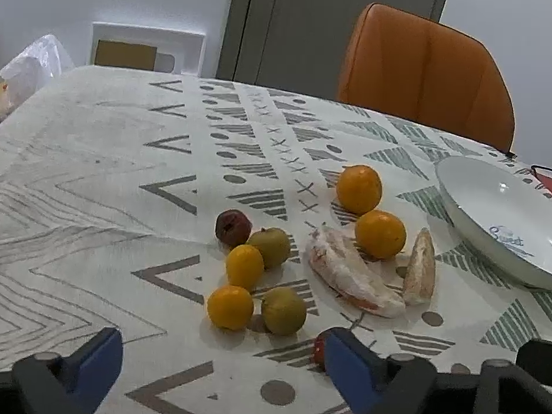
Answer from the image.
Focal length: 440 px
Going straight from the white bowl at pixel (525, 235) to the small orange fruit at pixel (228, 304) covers 0.36 m.
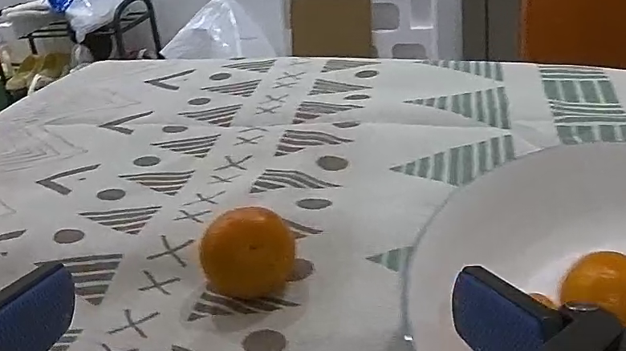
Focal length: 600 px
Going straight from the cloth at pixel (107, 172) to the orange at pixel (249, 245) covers 0.16 m.
